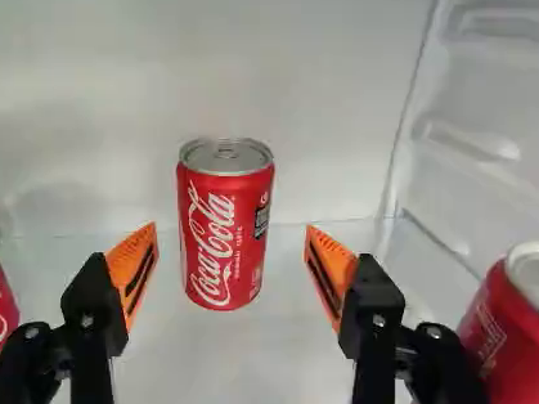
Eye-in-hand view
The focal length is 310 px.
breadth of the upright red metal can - 5.3 cm
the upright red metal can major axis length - 11.0 cm
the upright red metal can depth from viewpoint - 16.9 cm
